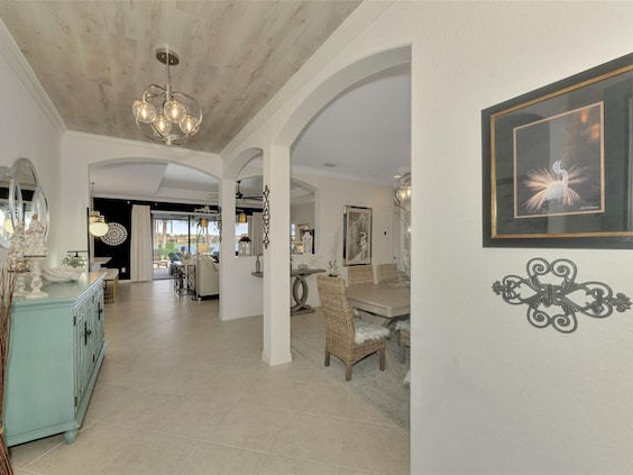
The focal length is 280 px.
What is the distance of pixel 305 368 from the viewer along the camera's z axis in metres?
2.98

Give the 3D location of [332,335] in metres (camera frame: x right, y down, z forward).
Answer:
(0.16, 1.01, 2.93)

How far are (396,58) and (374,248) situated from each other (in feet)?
16.4

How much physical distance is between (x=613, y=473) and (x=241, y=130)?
3.91m

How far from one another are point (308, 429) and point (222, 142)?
366 centimetres

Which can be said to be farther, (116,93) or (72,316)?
(116,93)

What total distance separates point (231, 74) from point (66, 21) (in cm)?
111

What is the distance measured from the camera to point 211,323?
4.51m

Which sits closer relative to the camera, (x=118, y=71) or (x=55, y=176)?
(x=118, y=71)

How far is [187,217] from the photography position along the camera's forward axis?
1023 cm

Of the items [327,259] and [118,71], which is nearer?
[118,71]

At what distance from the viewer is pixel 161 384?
2.58 m

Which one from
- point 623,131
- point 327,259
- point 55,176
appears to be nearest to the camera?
point 623,131

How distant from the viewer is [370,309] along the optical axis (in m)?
2.86

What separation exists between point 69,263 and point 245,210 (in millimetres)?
8219

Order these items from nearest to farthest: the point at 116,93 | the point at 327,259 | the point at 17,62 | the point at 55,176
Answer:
the point at 17,62 < the point at 116,93 < the point at 55,176 < the point at 327,259

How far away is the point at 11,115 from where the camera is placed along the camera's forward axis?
209 centimetres

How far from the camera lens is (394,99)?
2.89m

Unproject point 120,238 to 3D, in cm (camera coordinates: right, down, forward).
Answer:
(-638, 4, 883)

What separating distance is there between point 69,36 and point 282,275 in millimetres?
2588

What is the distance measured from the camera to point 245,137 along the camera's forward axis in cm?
362

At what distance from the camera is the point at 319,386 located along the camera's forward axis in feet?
8.63

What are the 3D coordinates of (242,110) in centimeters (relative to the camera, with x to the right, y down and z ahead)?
(-83, -141, 310)
